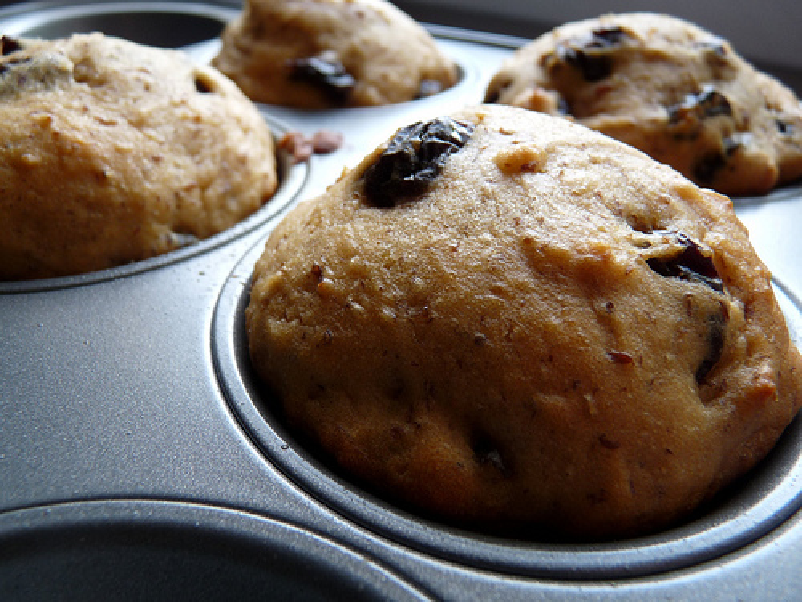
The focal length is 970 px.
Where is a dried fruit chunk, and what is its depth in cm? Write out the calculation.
Pixel: (413, 159)
Edge pixels: (368, 198), (459, 122)
Size in the image = sqrt((459 - 368)**2 + (198 - 122)**2) = 119 px
Real size ~ 1.4 cm
Depth = focal length * real size / size in the image = 970 * 1.4 / 119 = 11.4 cm
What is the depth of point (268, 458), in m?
0.106
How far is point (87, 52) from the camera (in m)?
0.143
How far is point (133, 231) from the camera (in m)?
0.134
